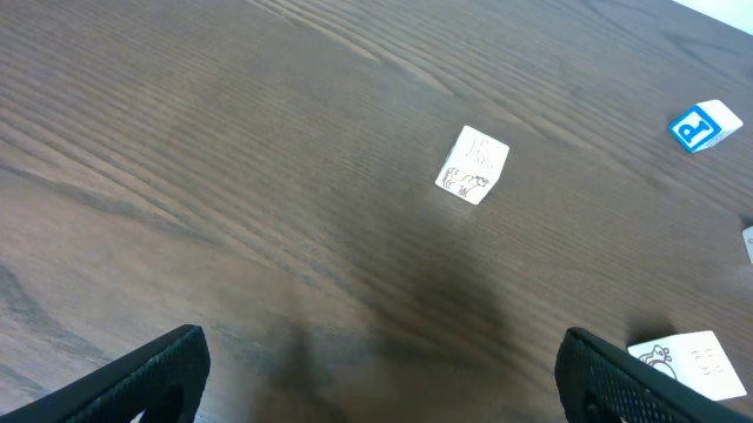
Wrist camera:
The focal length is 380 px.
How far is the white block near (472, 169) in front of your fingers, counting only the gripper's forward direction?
About 13.5 centimeters.
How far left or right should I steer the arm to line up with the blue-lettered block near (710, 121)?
Right: 26.2 centimeters.
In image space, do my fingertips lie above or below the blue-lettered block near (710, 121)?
Below.
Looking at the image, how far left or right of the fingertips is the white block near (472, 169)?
Right: 5.3 centimeters.
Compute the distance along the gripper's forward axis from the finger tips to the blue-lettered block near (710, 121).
About 23.1 centimeters.
